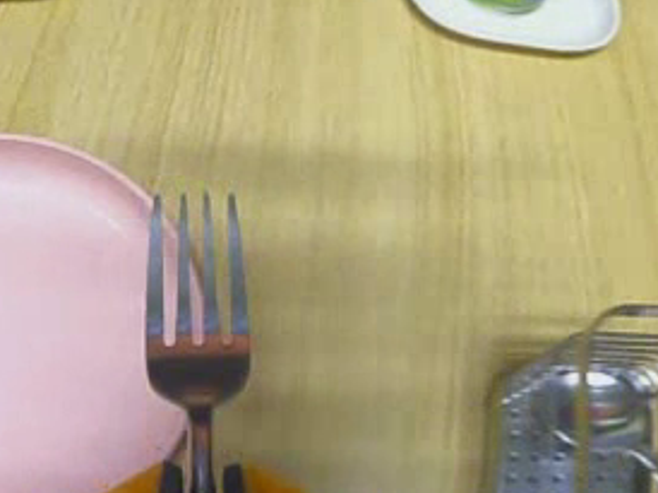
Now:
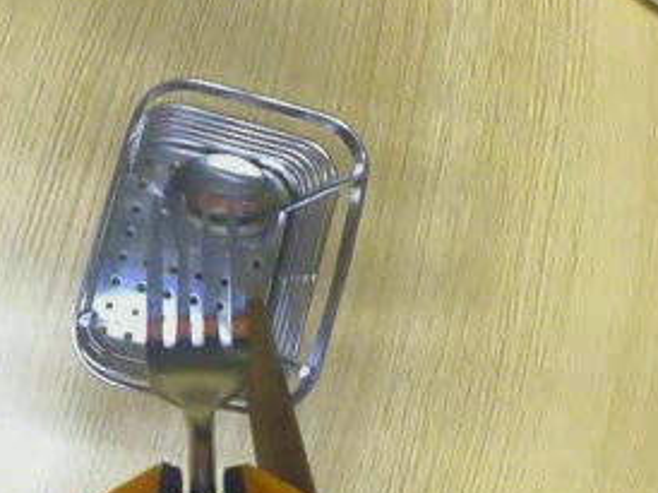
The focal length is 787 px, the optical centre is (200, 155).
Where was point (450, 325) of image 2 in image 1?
out of view
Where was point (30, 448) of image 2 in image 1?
out of view
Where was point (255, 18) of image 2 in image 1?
[560, 245]
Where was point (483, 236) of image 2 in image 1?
out of view
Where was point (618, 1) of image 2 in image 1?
out of view
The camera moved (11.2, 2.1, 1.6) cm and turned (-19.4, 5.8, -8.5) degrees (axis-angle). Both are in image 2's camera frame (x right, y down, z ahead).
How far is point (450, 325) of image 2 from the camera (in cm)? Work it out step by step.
In image 1: out of view, so can't triangulate
Estimated depth ~ 32.9 cm
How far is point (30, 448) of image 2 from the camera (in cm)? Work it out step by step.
In image 1: out of view, so can't triangulate
Estimated depth ~ 29.7 cm
